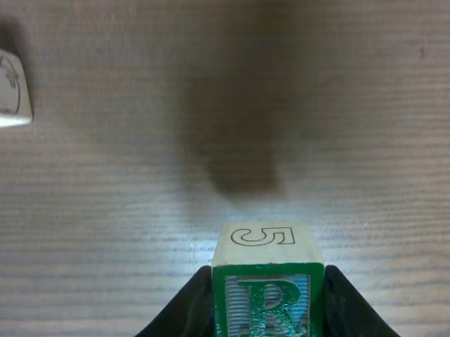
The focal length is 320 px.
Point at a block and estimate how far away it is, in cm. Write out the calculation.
Position in the image: (267, 275)
Endpoints: (213, 284), (321, 284)
Span in the image = 321 - 213 = 108 px
Actual span ≈ 2.9 cm
Depth = focal length · actual span / span in the image = 320 · 2.9 / 108 = 8.6 cm
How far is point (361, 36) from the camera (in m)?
0.149
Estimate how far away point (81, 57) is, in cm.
14.2
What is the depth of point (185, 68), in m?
0.145
